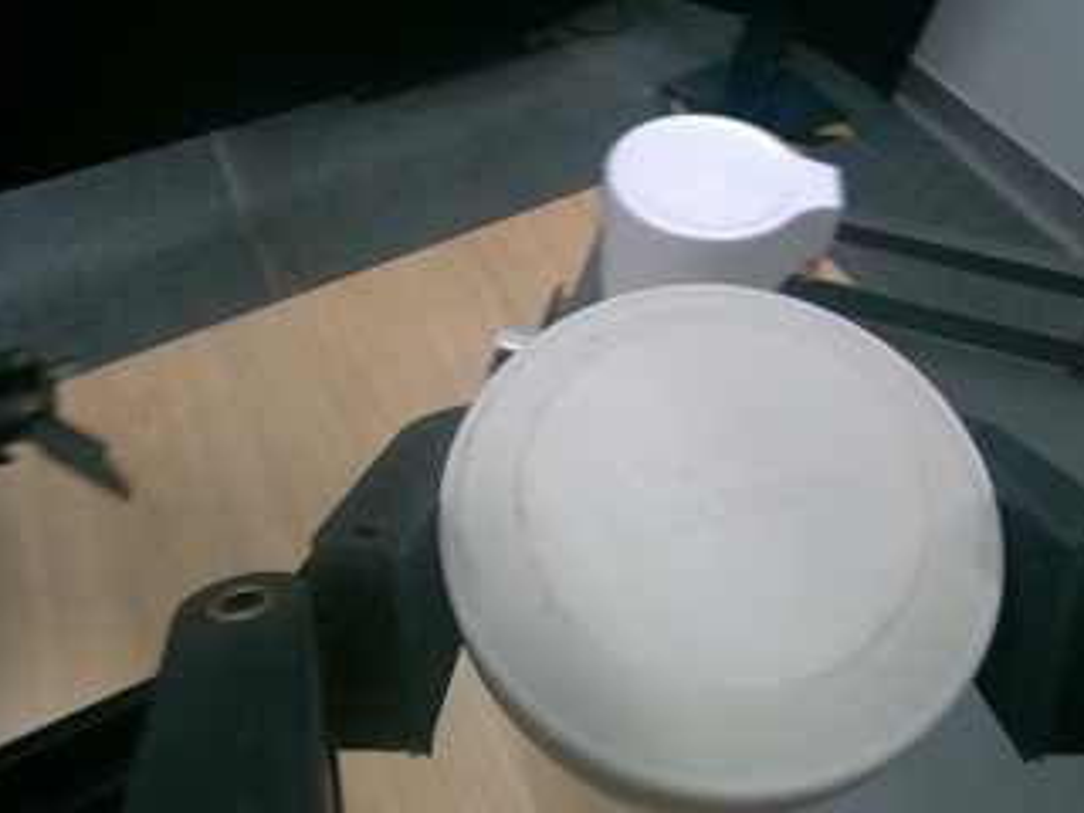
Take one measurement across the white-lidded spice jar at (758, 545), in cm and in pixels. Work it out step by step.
True size ≈ 5.7 cm
Endpoints: (442, 545), (1001, 545)
Size in the image = 1001 - 442 = 559 px
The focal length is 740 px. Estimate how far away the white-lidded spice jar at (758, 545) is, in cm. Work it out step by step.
Distance = focal length · true size / size in the image = 740 · 5.7 / 559 = 7.5 cm
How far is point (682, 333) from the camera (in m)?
0.090
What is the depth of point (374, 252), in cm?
142.7
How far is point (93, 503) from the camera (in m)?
0.457
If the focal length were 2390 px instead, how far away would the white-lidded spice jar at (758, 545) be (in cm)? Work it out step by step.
Distance = focal length · true size / size in the image = 2390 · 5.7 / 559 = 24.4 cm
